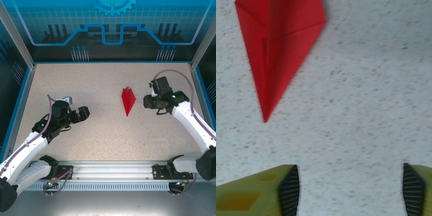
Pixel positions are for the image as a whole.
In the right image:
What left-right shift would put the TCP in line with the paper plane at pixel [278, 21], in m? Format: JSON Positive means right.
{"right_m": -0.078}
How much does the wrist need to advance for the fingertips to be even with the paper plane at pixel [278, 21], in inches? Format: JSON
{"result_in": 8.0}
